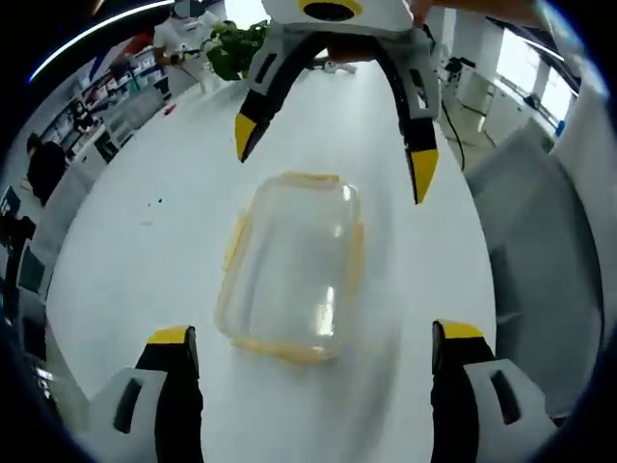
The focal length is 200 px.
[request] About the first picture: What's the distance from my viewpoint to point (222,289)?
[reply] Depth: 229 mm.
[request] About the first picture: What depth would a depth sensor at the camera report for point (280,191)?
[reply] Roughly 305 mm.
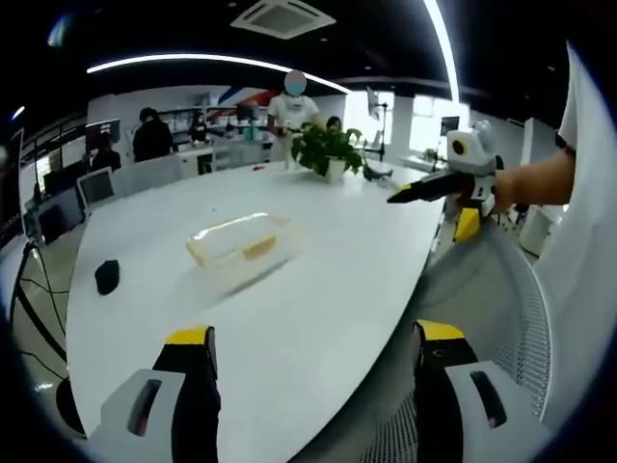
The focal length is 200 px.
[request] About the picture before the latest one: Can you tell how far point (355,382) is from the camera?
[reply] The depth is 168 mm.
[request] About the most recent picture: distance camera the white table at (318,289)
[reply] 325 mm from the camera.
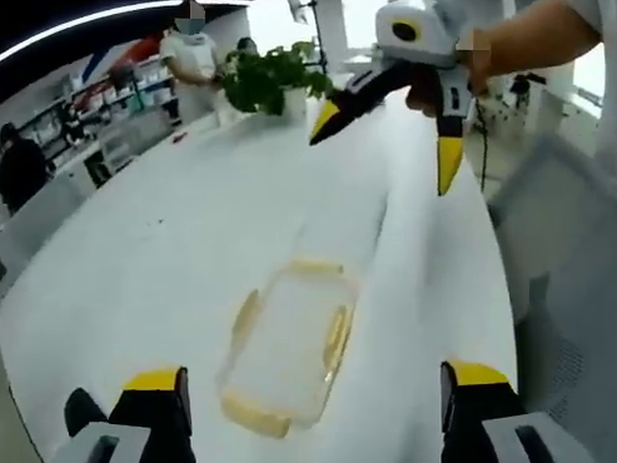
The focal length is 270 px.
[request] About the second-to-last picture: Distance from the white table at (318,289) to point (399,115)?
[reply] Best guess: 5912 mm.
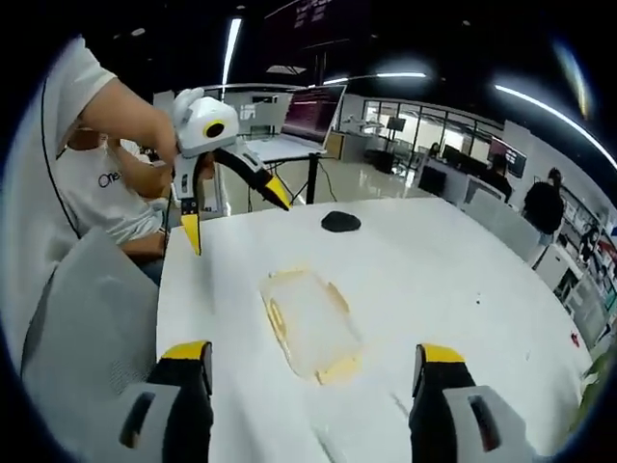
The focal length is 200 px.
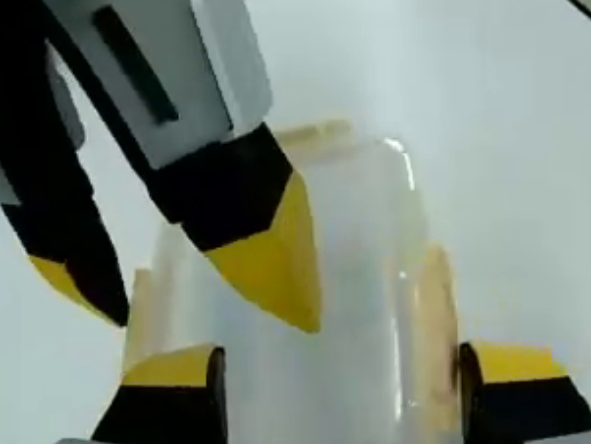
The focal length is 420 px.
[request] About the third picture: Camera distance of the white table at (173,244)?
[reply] Estimated at 412 mm.
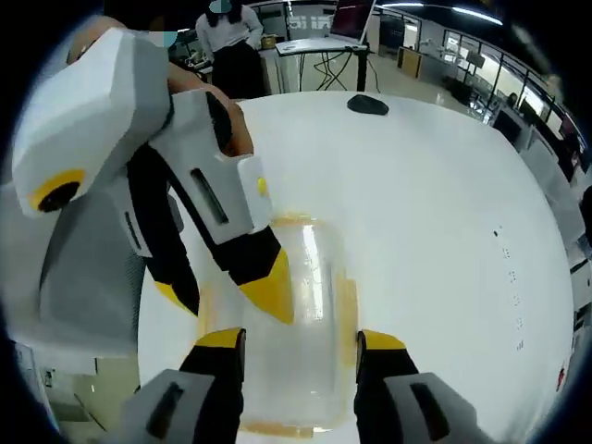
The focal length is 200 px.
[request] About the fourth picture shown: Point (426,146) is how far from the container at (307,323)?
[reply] My estimate is 5454 mm.
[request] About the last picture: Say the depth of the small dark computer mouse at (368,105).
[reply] The small dark computer mouse at (368,105) sits about 364 mm away.
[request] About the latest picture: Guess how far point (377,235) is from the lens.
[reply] The camera is 230 mm from point (377,235).
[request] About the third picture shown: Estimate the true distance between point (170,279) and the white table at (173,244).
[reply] That's roughly 86 mm.
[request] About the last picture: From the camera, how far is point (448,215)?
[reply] 233 mm, roughly.
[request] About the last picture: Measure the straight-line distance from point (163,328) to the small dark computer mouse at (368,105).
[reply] 583 mm or so.
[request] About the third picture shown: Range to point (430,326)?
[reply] Its depth is about 240 mm.
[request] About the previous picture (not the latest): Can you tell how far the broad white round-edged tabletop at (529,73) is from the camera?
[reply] Looks like 227 mm.
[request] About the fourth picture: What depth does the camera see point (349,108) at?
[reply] 4678 mm.
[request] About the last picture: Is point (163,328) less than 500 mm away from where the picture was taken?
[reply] yes
